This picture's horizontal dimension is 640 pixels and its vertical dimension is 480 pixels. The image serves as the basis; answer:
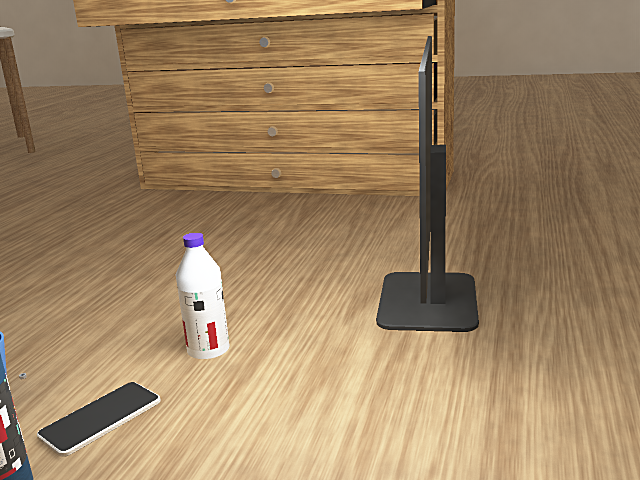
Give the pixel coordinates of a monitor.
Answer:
(405,285)

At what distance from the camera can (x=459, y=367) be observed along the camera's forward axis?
996 mm

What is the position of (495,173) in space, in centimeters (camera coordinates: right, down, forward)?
(51.0, -19.3, 194.7)

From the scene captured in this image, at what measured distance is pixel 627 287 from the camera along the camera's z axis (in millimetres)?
1209

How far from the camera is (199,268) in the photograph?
3.346ft

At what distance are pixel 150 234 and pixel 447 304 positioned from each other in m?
0.799

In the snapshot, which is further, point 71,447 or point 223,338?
point 223,338

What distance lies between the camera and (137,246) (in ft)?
5.126

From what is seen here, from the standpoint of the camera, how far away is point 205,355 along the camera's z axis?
3.486ft

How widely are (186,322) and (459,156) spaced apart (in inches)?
52.95

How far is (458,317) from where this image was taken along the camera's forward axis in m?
1.121

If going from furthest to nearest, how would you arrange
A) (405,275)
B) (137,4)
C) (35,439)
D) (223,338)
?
(137,4), (405,275), (223,338), (35,439)

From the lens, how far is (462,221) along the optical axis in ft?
5.201

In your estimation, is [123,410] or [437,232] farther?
[437,232]

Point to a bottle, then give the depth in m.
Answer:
(201, 301), 1.029 m

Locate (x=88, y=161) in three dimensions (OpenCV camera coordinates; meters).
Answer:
(-0.833, -0.282, 2.413)

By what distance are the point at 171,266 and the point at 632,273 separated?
0.922 metres

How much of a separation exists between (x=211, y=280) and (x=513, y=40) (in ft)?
10.409

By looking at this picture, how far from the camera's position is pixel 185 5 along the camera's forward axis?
5.158 ft
